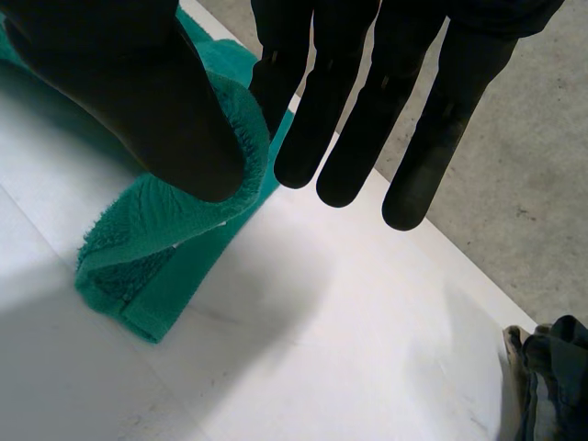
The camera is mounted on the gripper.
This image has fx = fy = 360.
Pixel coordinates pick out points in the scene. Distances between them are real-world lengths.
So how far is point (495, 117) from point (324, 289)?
Roughly 452mm
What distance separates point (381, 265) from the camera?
Roughly 334mm
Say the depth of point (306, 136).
Roughly 134mm
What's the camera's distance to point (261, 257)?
Roughly 229mm
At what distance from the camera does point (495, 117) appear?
Roughly 538mm
